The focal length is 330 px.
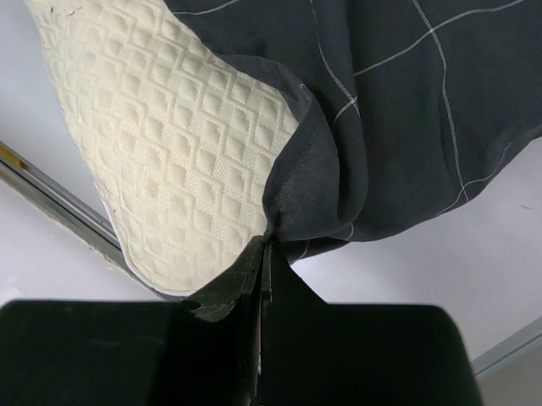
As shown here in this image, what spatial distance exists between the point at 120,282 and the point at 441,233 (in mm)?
394

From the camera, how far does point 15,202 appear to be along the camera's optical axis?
418mm

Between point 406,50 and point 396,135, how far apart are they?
0.168 feet

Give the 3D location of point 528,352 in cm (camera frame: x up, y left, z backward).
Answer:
(-17.7, -29.2, -38.4)

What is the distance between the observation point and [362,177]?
16.6cm

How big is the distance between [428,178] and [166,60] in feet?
0.545

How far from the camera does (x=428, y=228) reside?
1.137 ft

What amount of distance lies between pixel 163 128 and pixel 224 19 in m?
0.067

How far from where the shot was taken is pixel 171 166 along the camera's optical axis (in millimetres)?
176

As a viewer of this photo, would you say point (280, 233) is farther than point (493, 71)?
No

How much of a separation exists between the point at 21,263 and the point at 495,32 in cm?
58.0

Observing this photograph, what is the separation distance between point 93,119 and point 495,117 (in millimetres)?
241

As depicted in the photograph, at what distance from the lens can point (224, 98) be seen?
7.00 inches

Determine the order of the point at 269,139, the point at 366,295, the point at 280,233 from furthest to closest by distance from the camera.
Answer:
1. the point at 366,295
2. the point at 269,139
3. the point at 280,233

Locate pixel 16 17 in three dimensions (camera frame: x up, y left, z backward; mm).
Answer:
(189, 271, -341)

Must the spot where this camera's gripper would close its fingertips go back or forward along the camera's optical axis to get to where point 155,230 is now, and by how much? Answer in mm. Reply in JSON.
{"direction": "forward", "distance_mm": 32}

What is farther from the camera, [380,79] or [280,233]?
[380,79]

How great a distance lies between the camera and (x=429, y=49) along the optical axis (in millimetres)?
197

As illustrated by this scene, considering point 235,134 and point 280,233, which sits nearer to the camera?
point 280,233

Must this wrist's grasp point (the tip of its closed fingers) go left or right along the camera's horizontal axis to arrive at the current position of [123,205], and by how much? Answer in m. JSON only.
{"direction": "left", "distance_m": 0.081}

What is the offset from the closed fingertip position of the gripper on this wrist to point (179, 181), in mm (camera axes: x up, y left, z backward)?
(29, 47, -26)

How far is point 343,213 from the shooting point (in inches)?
6.40

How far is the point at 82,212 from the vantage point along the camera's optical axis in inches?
16.26

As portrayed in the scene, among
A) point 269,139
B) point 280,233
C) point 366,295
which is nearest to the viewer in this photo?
point 280,233

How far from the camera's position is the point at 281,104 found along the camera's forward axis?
0.583ft

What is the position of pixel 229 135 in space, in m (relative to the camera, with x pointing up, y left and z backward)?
(0.034, 0.026, -0.176)

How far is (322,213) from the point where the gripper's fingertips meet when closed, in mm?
29
